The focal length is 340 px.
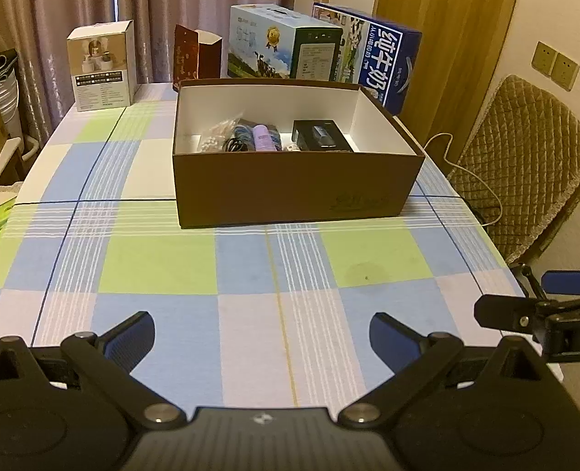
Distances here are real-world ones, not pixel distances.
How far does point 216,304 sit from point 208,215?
0.416 ft

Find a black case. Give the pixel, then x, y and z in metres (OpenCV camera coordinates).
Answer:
(320, 136), at (0.054, -0.172, 0.574)

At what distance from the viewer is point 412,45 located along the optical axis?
2.141ft

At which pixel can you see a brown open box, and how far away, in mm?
(295, 190), 440 mm

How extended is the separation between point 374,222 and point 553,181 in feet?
2.047

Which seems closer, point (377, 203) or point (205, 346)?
point (205, 346)

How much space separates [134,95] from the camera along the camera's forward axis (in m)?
0.697

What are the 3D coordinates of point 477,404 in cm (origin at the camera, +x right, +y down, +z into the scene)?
(4.0, 3.5, 5.8)

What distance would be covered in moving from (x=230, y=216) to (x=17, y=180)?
51.38 inches

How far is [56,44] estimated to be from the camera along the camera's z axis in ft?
3.685

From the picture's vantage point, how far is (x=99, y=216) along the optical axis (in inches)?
17.31

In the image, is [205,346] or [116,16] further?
[116,16]

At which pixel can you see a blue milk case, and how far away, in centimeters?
(382, 57), 67.7 centimeters

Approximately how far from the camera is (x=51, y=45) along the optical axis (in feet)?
3.655

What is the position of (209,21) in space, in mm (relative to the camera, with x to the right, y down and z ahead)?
(-345, -965, 1292)

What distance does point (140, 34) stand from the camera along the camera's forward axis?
1236 millimetres

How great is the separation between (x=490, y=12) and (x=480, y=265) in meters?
0.838

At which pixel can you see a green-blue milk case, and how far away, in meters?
(286, 41), 0.598 meters

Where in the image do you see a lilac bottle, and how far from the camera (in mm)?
(264, 138), 555 mm

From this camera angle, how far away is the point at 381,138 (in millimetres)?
559

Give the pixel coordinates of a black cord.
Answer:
(240, 144)

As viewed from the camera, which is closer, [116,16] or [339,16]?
[339,16]

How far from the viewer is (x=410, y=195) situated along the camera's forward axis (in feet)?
1.886
